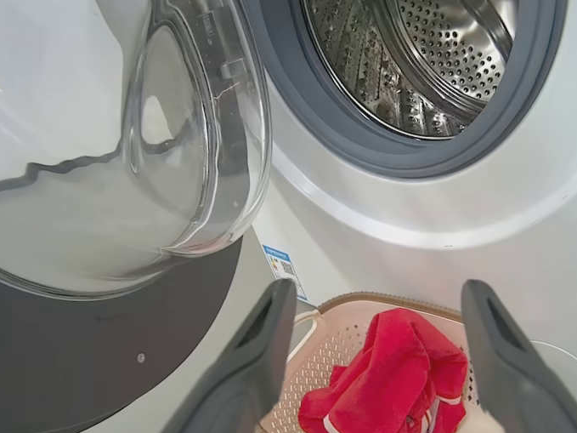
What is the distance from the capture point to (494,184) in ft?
1.274

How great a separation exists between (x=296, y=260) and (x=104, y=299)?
0.420m

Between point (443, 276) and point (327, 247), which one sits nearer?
point (443, 276)

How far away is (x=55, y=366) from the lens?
288mm

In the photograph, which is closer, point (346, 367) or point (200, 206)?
point (200, 206)

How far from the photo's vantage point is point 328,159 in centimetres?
54.4

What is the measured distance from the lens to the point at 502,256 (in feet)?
1.308

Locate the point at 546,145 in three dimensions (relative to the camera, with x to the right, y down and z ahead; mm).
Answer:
(217, -63, 333)

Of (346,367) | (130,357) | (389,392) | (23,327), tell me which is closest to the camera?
(23,327)

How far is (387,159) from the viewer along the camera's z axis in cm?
47.3

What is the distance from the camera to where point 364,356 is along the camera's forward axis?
17.61 inches

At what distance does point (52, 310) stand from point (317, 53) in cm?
43.0

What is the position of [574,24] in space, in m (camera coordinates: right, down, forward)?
(0.201, -0.138, 0.280)

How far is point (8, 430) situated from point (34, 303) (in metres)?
0.076

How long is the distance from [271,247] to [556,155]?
1.637ft

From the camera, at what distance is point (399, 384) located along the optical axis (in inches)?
16.05

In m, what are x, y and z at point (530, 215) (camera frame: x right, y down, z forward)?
(0.222, -0.003, 0.361)

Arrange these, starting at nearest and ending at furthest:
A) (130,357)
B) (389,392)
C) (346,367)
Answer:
(130,357), (389,392), (346,367)

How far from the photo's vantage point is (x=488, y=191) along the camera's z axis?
0.398 meters

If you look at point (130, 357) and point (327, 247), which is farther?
point (327, 247)

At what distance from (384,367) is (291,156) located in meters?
0.311

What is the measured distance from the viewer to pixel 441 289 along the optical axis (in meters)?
0.491

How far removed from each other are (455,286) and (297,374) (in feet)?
0.758
